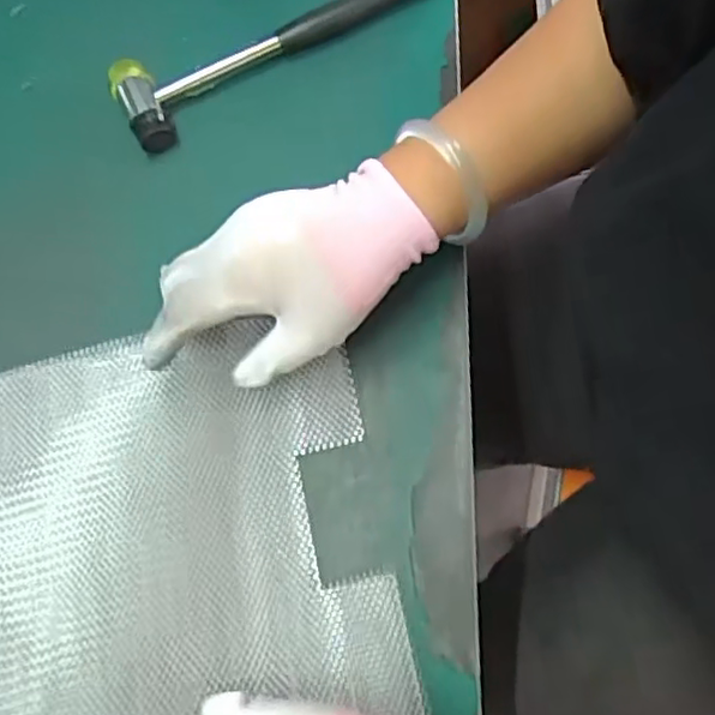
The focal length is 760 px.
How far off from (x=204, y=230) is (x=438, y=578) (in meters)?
0.30

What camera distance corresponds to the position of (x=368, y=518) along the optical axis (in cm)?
44.1

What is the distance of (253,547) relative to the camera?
44.9 centimetres

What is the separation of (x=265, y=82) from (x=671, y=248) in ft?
1.06

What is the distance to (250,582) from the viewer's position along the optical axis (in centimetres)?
44.4

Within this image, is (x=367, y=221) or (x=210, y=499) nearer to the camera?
(x=367, y=221)

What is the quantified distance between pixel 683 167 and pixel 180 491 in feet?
1.07

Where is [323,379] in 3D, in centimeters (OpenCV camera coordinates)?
(-1.8, 1.1, 44.8)

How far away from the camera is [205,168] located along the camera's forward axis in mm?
534

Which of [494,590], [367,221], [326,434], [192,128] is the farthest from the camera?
[494,590]

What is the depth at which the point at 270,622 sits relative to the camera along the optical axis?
436mm

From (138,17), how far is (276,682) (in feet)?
1.44

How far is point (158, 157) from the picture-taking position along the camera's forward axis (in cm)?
51.8

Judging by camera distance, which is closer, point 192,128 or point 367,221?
point 367,221

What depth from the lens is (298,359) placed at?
0.42 metres

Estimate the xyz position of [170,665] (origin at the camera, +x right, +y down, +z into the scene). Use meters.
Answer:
(-0.098, 0.163, 0.435)

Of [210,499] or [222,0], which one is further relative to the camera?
[222,0]

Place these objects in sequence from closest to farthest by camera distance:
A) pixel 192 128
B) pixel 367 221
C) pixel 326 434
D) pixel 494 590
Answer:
1. pixel 367 221
2. pixel 326 434
3. pixel 192 128
4. pixel 494 590

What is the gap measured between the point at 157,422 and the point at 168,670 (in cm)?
13.3

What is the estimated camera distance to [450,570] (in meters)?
0.42

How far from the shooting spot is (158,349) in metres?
0.42

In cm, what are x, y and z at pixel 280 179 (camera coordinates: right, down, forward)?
(-5.7, -13.7, 57.1)

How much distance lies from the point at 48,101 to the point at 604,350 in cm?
41.2
